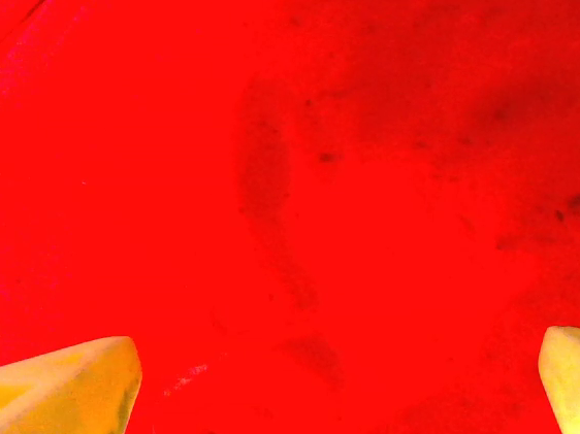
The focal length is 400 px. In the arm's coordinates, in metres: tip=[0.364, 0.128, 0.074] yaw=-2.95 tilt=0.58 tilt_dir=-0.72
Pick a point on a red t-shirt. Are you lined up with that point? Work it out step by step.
Red t-shirt: pixel (333, 175)
Spot straight below the gripper: (397, 294)
Error right in the picture ≈ -0.023 m
Error up in the picture ≈ 0.044 m
Picture right, in the arm's axes = (cos(yaw), sin(yaw)) = (cos(-2.95), sin(-2.95)) = (-0.982, -0.190)
Picture up, in the arm's axes = (-sin(yaw), cos(yaw)) = (0.190, -0.982)
Move = error right × picture right + error up × picture up = -0.023 × (-0.982, -0.190) + 0.044 × (0.190, -0.982) = (0.031, -0.039) m
Target = tip + move = (0.364, 0.128) + (0.031, -0.039) = (0.395, 0.089) m
Length of the move = √(0.031² + (-0.039)²) = 0.050 m
Lined up (within 0.02 m)? 0.050 ≥ 0.02, so no
